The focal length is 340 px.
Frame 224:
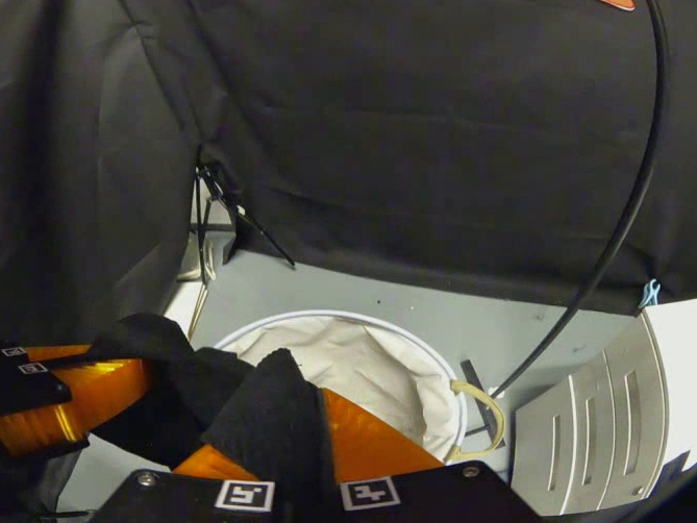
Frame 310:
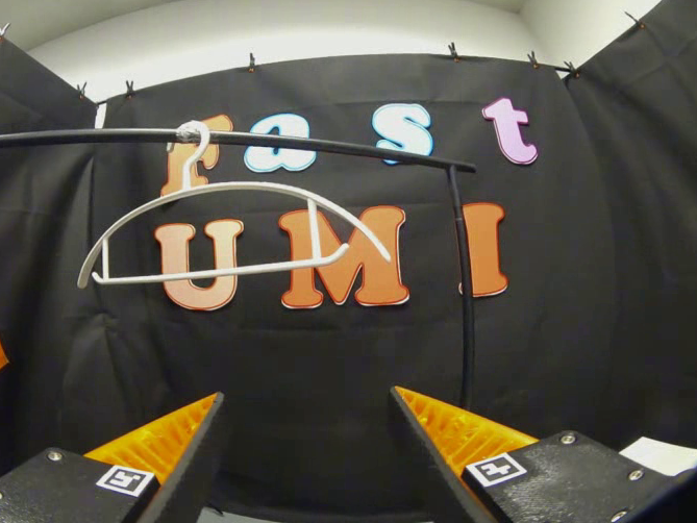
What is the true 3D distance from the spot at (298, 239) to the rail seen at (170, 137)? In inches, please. 27.3 inches.
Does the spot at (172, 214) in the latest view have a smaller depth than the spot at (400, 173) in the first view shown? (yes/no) No.
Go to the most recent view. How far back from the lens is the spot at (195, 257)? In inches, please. 40.6 inches.
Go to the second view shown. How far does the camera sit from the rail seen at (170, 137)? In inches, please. 12.4 inches.
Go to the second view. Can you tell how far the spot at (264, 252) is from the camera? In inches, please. 39.7 inches.
